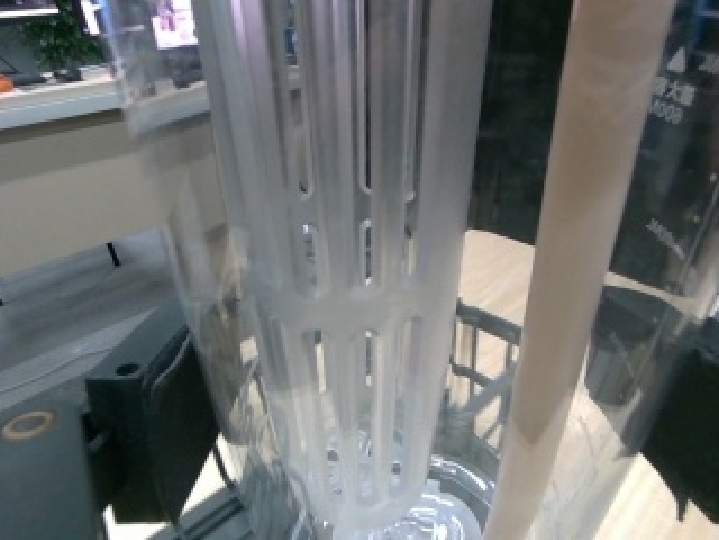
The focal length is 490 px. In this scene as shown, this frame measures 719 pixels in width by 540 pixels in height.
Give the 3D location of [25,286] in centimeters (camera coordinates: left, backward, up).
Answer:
(136.5, -202.8, -6.9)

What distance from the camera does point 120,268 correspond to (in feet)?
6.907

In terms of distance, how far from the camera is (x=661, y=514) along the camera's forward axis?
0.810 ft

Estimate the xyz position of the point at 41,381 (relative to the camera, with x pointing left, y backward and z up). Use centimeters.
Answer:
(95.5, -148.7, -33.4)

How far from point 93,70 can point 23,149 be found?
17.60 inches

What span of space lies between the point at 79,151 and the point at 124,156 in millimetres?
118

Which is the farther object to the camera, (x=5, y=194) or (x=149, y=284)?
(x=149, y=284)

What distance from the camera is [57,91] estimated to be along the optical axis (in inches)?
52.11

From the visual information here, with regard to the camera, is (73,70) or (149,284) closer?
(73,70)

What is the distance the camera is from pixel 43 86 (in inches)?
53.35

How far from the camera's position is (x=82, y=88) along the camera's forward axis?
1341 mm

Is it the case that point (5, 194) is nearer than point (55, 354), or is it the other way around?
point (5, 194)

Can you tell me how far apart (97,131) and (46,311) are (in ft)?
2.665

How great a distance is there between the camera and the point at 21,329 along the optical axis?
1.749 m

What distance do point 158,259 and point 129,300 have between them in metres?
0.335

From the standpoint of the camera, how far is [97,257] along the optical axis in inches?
87.60

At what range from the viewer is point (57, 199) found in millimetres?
1406
